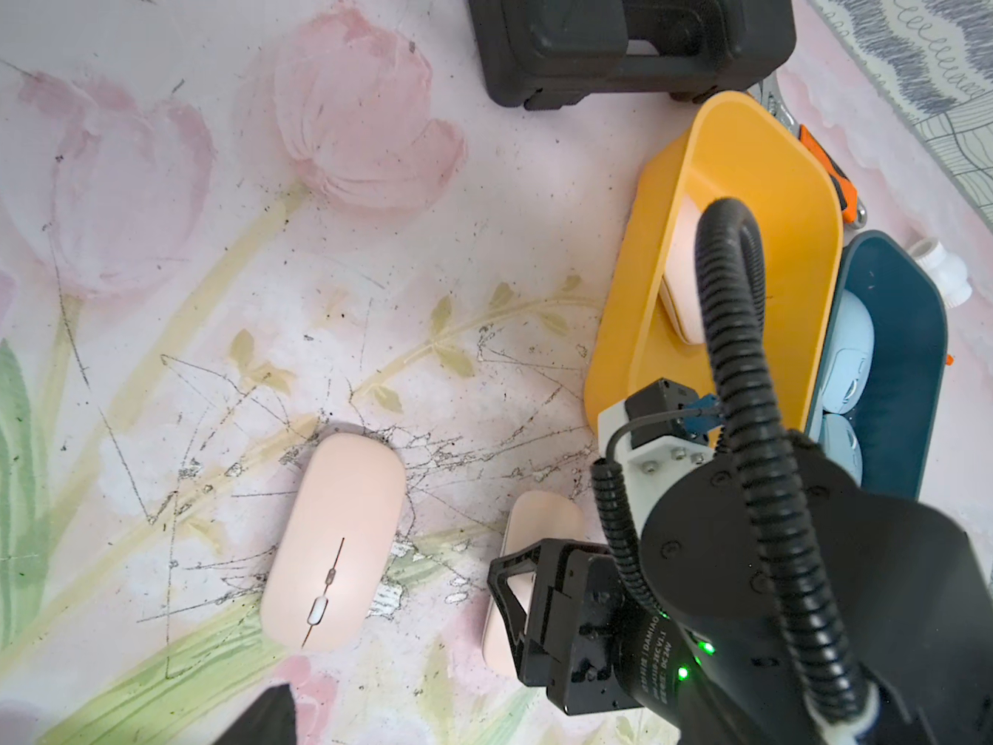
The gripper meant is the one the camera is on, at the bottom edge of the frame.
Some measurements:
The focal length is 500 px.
1. Please give the horizontal and the vertical move that line up the jaws with the yellow bin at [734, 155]. Roughly is fine. Answer in a sentence.
The gripper is lined up with the yellow bin once it moves 0.18 m to the right and 0.09 m up.
2. What depth does the camera see the yellow bin at? Roughly is fine. Answer in a sentence.
The yellow bin lies at roughly 0.37 m from the camera.
